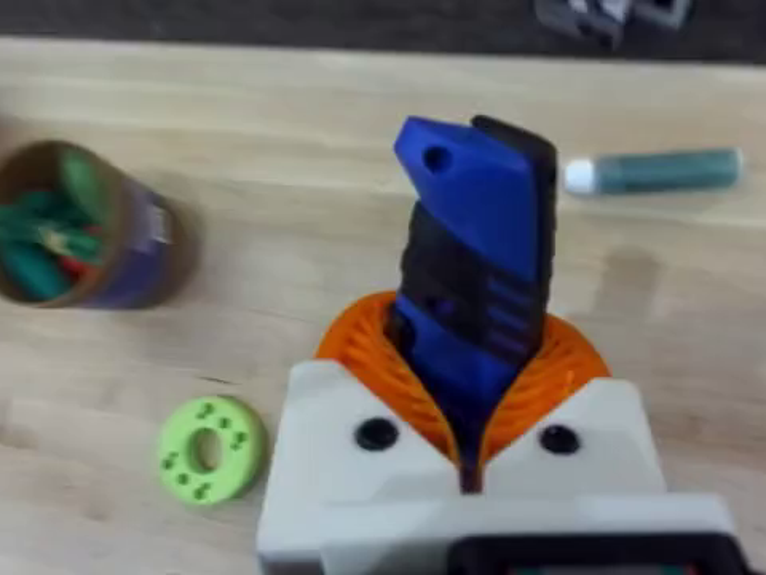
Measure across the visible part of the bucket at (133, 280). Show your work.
Physical span ≈ 12.6 cm
Opposite edges: (78, 146), (78, 305)
Apparent span = 305 − 146 = 159 px
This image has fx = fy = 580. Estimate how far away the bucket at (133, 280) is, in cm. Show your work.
Depth = focal length × physical span / apparent span = 580 × 12.6 / 159 = 46.0 cm
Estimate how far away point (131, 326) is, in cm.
54.6
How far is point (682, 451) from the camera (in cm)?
45.1
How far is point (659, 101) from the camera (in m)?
0.504
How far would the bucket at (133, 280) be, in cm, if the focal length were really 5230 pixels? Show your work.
Depth = focal length × physical span / apparent span = 5230 × 12.6 / 159 = 414.5 cm
